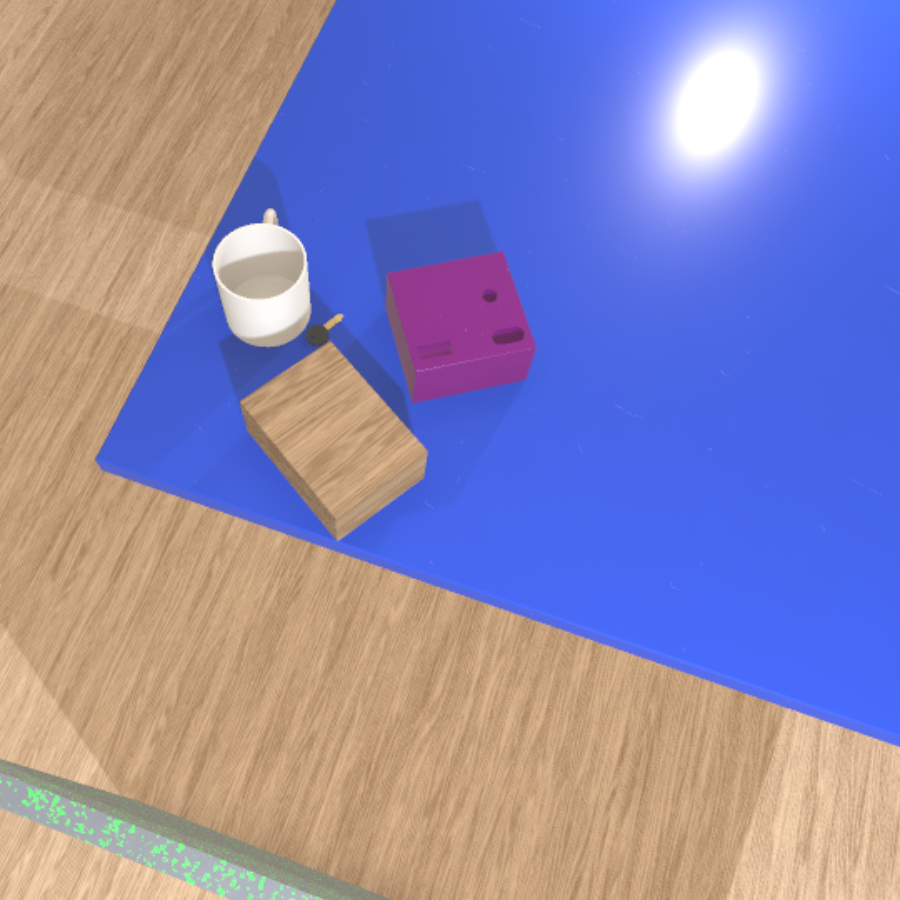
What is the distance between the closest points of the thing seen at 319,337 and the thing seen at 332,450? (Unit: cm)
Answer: Approximately 3.3 cm
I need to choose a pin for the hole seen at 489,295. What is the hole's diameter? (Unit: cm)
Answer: Approximately 1.5 cm
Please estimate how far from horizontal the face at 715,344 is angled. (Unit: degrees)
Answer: Approximately 0 deg
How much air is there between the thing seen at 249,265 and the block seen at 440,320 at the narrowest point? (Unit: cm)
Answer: Approximately 7.6 cm
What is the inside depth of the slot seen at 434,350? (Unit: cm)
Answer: Approximately 0.4 cm
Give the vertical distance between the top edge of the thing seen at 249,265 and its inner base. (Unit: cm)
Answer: Approximately 8.0 cm
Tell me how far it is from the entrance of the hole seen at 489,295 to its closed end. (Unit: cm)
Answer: Approximately 0.8 cm
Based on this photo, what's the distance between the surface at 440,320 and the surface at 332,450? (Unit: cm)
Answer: Approximately 16.7 cm
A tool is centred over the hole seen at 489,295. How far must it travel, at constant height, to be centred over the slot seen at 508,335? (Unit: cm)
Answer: Approximately 4.6 cm
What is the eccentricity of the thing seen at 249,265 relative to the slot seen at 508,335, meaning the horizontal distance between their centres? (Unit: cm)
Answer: Approximately 24.2 cm
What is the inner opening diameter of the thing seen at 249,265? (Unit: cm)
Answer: Approximately 8.3 cm
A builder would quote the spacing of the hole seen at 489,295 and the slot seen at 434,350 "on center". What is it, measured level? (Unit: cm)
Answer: Approximately 8.1 cm
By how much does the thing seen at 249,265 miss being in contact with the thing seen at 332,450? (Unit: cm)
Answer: Approximately 5.4 cm
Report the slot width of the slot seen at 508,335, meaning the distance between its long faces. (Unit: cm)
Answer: Approximately 1.6 cm
